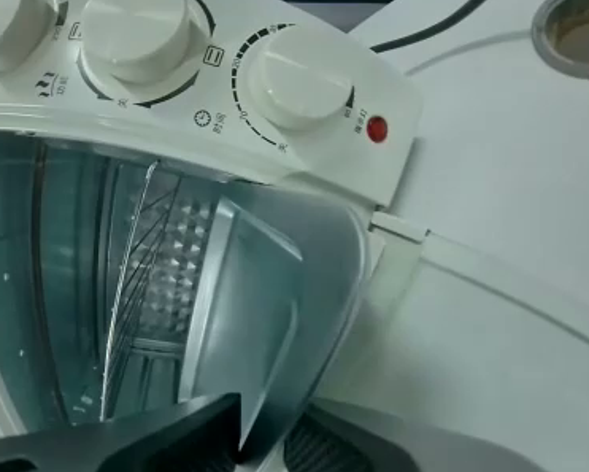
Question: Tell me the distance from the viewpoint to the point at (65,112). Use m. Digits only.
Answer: 0.064

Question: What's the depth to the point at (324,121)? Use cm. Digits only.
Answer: 10.2

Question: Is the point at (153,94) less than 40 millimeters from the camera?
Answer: No

